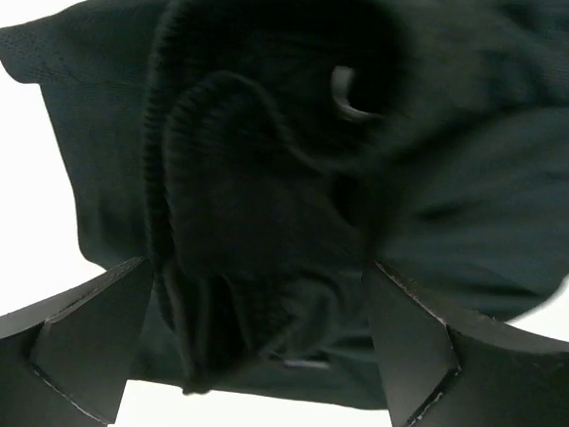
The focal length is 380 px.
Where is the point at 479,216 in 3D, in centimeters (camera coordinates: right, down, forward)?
(10.1, 0.2, 20.2)

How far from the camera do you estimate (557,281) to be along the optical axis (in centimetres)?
22.4

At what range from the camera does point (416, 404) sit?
9.6 centimetres

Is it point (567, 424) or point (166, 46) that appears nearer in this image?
point (567, 424)

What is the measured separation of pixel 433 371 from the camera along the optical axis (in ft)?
0.279

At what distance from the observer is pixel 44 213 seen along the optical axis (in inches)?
8.24

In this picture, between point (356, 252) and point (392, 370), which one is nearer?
point (392, 370)

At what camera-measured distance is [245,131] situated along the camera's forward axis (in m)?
0.168

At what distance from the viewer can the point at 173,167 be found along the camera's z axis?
0.166 meters

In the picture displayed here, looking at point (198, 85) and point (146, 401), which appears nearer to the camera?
point (198, 85)

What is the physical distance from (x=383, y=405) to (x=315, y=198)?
0.640ft

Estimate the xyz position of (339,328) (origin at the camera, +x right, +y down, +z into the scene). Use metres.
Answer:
(0.034, 0.071, 0.236)

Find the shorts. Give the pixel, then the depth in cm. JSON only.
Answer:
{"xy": [286, 162], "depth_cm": 17.6}

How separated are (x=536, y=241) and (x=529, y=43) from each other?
0.105m

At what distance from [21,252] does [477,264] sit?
0.268 m

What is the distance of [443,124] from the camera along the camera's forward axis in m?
0.171

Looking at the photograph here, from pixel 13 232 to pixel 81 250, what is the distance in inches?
1.57

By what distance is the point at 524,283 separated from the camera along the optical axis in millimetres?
224
